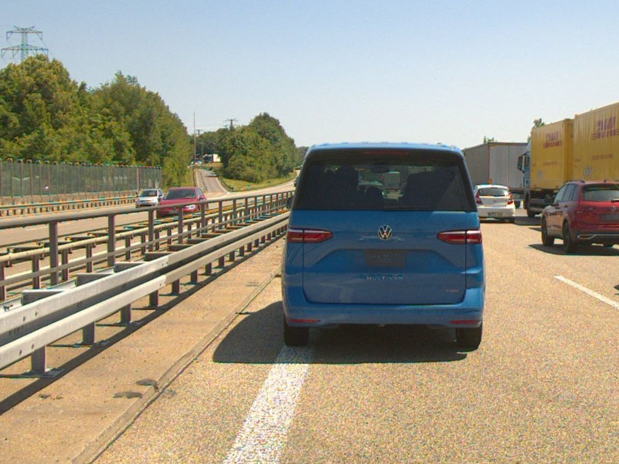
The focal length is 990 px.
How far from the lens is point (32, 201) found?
73023mm

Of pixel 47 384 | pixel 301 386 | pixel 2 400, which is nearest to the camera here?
pixel 2 400

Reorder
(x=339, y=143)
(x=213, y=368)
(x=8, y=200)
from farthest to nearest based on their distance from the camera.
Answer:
(x=8, y=200), (x=339, y=143), (x=213, y=368)

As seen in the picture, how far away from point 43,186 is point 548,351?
70229mm

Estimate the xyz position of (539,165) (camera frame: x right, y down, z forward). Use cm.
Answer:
(1020, -278, 4304)

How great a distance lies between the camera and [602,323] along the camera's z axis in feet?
35.4

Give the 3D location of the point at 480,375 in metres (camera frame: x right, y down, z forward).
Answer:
(1.39, 1.11, 7.98)

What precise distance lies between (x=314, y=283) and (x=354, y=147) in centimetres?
121

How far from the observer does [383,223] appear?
8701mm

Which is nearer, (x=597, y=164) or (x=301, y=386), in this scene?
(x=301, y=386)

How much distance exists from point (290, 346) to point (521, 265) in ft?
32.9

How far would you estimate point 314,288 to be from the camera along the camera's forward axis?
28.9 ft

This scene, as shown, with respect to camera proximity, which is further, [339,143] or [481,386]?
[339,143]

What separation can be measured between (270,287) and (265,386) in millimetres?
7087

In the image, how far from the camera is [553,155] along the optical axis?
4007 cm

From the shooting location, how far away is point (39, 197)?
244 feet

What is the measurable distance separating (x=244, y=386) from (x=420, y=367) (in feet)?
5.30

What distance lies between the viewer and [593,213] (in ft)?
71.5

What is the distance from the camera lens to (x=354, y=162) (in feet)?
29.0

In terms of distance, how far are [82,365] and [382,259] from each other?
264 cm

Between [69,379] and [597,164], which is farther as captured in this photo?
[597,164]

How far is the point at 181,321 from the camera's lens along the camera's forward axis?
34.6 ft

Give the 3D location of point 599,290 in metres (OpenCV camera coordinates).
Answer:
(4.22, 0.83, 14.18)
